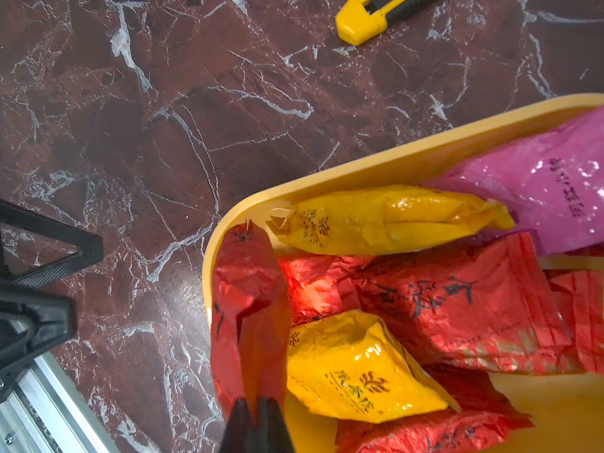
Let me know the depth of the surface at x=425, y=317.
[A] 41 cm
[B] 19 cm
B
Of the surface at x=44, y=403 and the surface at x=335, y=421, which lies nearer to the camera?
[A] the surface at x=44, y=403
[B] the surface at x=335, y=421
B
At what distance from the camera does the surface at x=574, y=67 appear?
[A] 11 cm
[B] 3 cm
[C] 5 cm
[D] 24 cm
D
